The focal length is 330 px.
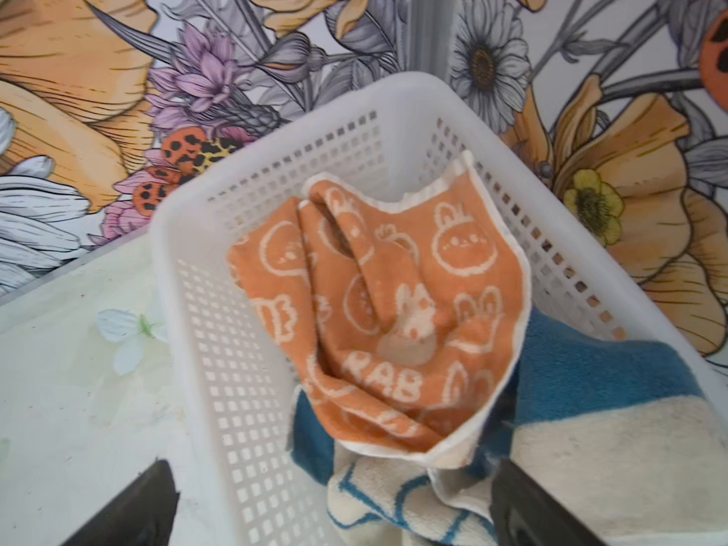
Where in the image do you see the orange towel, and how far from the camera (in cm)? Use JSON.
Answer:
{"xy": [380, 302], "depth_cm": 26.3}

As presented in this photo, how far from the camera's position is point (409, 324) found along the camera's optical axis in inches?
9.68

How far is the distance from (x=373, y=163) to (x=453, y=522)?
0.898ft

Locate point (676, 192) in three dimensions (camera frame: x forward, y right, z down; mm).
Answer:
(234, 195, -47)

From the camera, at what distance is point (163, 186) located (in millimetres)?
388

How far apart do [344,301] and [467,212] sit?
11.8cm

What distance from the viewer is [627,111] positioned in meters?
0.24

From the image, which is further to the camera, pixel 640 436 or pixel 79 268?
pixel 79 268

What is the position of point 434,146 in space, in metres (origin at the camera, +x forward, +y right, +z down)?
(0.302, 0.059, -0.102)

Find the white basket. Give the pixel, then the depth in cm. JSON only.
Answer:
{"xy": [226, 386], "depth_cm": 22.5}

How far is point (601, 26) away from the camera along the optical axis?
0.774 feet

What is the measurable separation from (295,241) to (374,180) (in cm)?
12.9

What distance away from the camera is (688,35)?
7.83 inches

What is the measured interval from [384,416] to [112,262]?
1.217 ft

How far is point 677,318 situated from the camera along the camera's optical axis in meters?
0.27

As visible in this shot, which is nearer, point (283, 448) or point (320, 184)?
point (283, 448)

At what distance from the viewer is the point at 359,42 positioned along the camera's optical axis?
1.214 feet

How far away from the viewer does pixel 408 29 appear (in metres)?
0.38

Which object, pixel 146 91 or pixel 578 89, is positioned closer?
pixel 578 89
